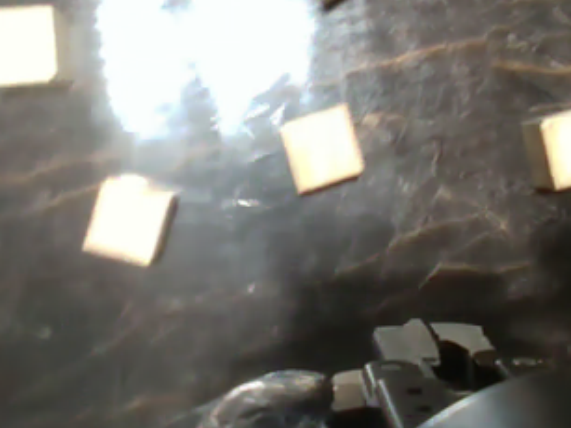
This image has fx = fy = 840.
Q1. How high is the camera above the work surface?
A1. 39 cm.

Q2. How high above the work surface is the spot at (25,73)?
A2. 3 cm.

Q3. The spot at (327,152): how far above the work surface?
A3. 3 cm.

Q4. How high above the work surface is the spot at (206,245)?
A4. 0 cm.

